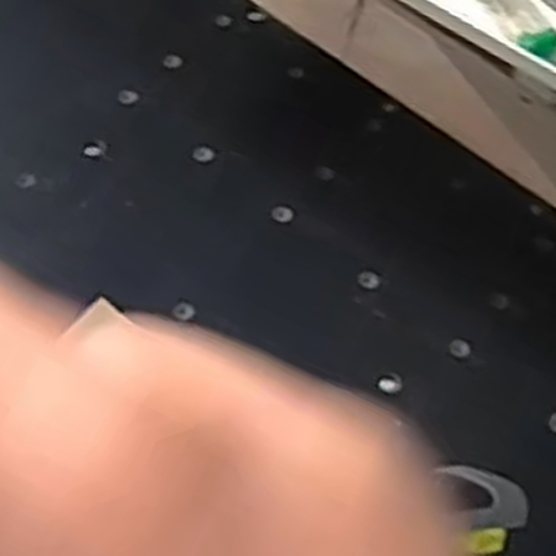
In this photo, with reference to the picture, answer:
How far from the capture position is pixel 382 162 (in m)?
0.726

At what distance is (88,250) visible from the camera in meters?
0.683

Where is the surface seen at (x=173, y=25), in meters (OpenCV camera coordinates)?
(-0.076, -0.185, 0.760)

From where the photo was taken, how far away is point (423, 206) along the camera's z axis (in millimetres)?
713

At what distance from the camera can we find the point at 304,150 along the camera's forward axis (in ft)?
2.381

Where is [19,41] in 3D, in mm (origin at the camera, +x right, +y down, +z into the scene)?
(-186, -170, 746)

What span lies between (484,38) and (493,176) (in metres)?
0.228

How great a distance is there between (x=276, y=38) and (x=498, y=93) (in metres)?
0.412

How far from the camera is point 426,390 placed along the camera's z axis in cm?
65.2

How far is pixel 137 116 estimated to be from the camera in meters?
0.730

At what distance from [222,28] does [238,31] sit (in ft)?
0.040

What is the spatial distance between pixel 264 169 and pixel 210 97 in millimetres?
69

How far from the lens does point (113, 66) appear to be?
2.437 feet

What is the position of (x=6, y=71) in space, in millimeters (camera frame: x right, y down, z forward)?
(-192, -146, 734)

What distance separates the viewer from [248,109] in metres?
0.738

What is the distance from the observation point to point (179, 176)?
0.712 metres
